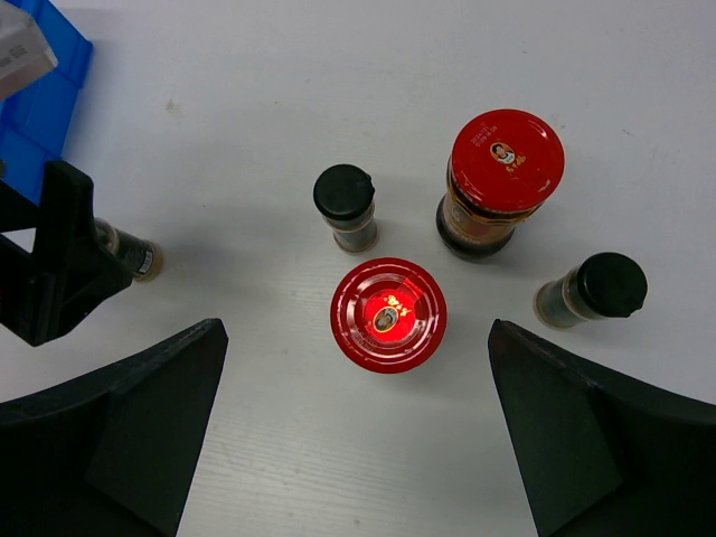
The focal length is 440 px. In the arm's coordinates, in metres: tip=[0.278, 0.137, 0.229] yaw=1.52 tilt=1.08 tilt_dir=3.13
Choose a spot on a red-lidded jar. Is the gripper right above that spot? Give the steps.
Red-lidded jar: pixel (388, 314)
Where the gripper would land: (373, 342)
Error right in the image ≈ 0.009 m
Error up in the image ≈ 0.014 m
Image right, in the arm's axes = (cos(yaw), sin(yaw)) = (cos(1.52), sin(1.52)) = (0.051, 0.999)
Image up, in the arm's axes = (-sin(yaw), cos(yaw)) = (-0.999, 0.051)
Move = error right × image right + error up × image up = 0.009 × (0.051, 0.999) + 0.014 × (-0.999, 0.051) = (-0.014, 0.010) m
Goal = tip + move = (0.278, 0.137) + (-0.014, 0.010) = (0.264, 0.147) m
Distance to move = √((-0.014)² + 0.010²) = 0.017 m
Lined up (within 0.02 m)? 0.017 < 0.02, so yes
